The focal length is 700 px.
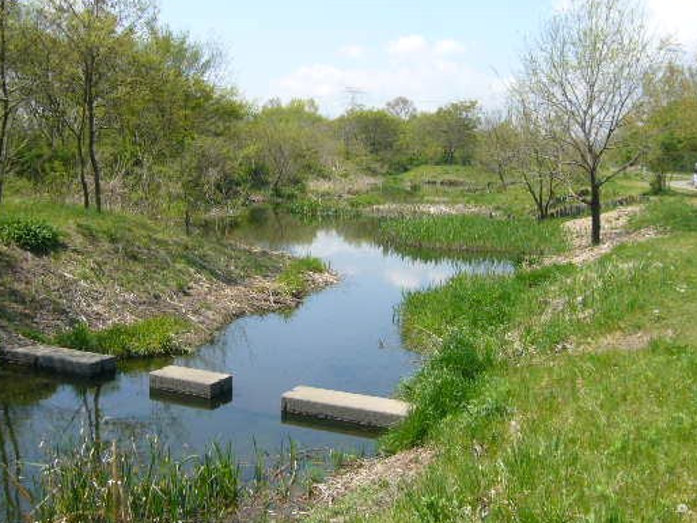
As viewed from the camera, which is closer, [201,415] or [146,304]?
[201,415]

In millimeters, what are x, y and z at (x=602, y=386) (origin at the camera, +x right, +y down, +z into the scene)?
(2951, 1452, 8118)

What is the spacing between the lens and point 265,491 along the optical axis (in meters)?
7.59

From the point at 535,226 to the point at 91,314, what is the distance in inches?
794

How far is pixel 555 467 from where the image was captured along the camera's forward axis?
236 inches

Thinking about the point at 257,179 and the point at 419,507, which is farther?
the point at 257,179

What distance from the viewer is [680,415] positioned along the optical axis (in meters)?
6.84

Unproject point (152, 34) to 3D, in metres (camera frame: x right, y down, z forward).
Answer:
(-6.74, -7.81, 24.38)

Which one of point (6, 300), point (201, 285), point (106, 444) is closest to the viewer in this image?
point (106, 444)

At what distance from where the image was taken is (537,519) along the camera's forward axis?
516 cm

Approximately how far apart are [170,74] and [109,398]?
1637 centimetres

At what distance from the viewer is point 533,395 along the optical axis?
8374 millimetres

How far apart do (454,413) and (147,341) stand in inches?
277

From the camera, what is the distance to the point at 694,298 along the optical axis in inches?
454

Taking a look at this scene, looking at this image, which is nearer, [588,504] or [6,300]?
[588,504]

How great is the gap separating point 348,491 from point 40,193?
729 inches

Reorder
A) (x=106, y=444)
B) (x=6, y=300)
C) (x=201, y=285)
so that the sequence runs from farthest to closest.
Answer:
(x=201, y=285), (x=6, y=300), (x=106, y=444)

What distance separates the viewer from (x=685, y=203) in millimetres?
26841

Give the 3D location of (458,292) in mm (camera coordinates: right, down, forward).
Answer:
(2545, 723, 16217)

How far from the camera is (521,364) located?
1007 centimetres

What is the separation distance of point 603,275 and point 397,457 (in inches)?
285

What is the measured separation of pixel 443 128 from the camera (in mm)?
78303

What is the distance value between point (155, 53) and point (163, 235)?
8.12 meters
